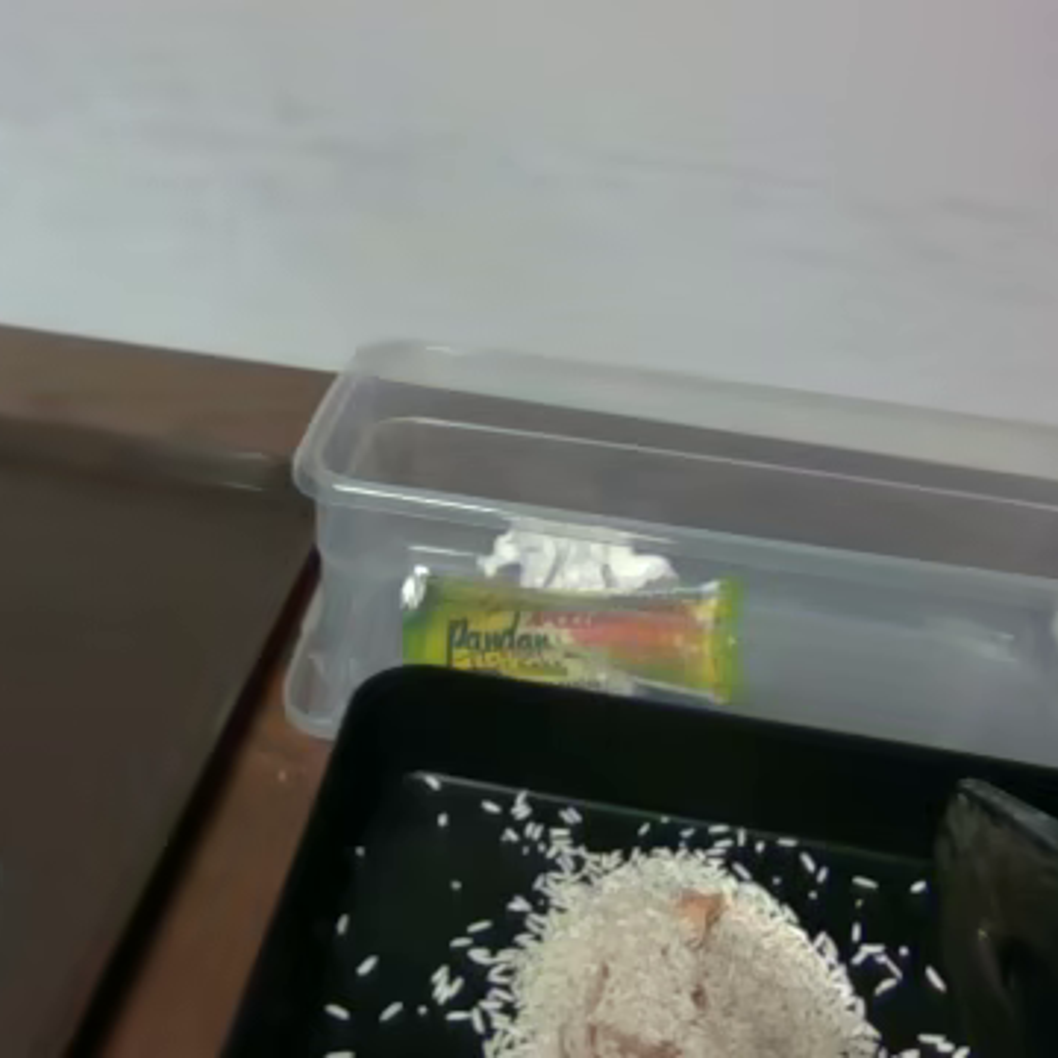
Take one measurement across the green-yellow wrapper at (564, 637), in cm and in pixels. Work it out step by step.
Real size: about 12.8 cm
Endpoints: (403, 634), (735, 641)
Size in the image = sqrt((735 - 403)^2 + (641 - 634)^2) = 332 px
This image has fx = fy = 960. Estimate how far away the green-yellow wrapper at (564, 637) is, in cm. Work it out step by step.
Distance = focal length * real size / size in the image = 960 * 12.8 / 332 = 37.0 cm
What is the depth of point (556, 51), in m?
0.508
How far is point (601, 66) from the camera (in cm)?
50.8
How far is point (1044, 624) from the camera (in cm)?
37.9
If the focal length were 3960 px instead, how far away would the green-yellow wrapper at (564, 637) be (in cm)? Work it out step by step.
Distance = focal length * real size / size in the image = 3960 * 12.8 / 332 = 152.7 cm
